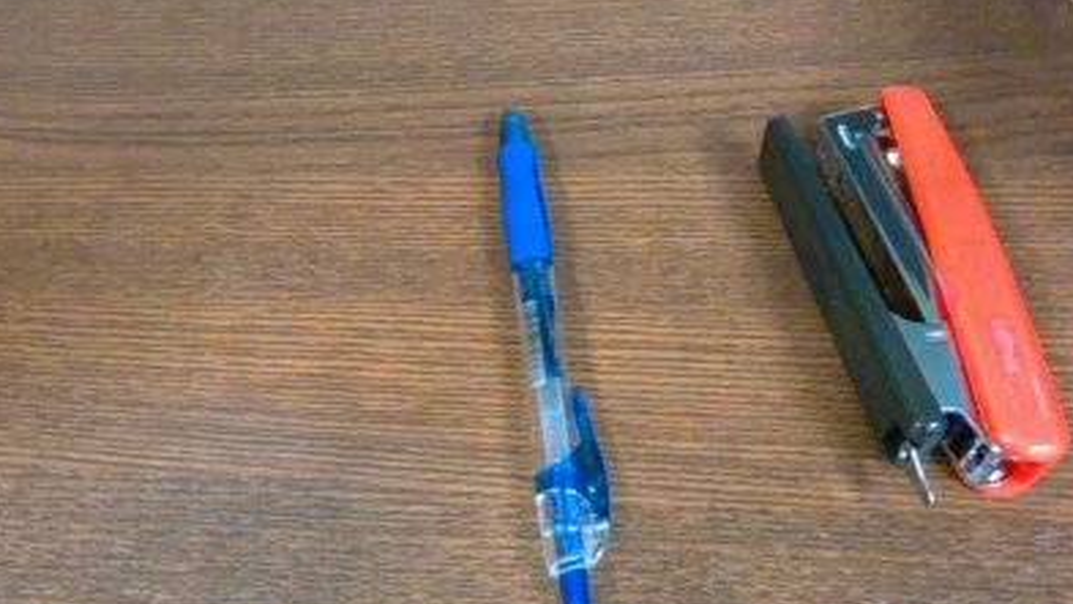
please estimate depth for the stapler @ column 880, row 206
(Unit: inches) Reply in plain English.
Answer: The stapler @ column 880, row 206 sits 8.2 inches from the camera.
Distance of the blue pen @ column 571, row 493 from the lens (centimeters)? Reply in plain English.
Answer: Seen from the camera, the blue pen @ column 571, row 493 lies at a depth of 19.3 centimeters.
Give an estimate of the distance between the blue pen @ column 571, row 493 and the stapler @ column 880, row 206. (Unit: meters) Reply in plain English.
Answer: The blue pen @ column 571, row 493 and the stapler @ column 880, row 206 sit about 0.101 meters from each other.
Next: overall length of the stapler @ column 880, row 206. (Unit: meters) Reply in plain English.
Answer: The longest side of the stapler @ column 880, row 206 is approximately 0.101 meters.
